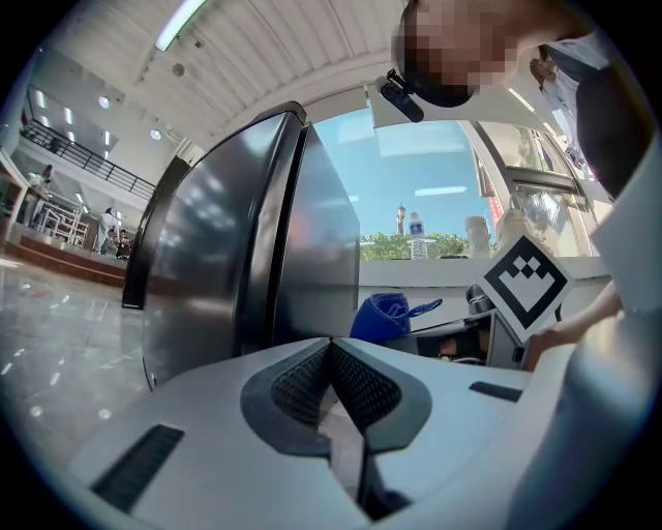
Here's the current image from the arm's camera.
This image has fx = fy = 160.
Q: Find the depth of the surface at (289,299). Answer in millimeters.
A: Approximately 148mm.
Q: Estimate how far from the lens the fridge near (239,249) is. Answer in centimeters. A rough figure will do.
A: It's 11cm away.
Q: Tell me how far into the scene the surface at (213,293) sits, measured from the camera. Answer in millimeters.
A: 117mm or so.
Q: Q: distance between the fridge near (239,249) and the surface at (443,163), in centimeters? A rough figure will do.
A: Straight line: 169cm.
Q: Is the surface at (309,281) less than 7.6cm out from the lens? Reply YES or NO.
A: NO
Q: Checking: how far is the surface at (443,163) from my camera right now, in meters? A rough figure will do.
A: Roughly 1.07m.
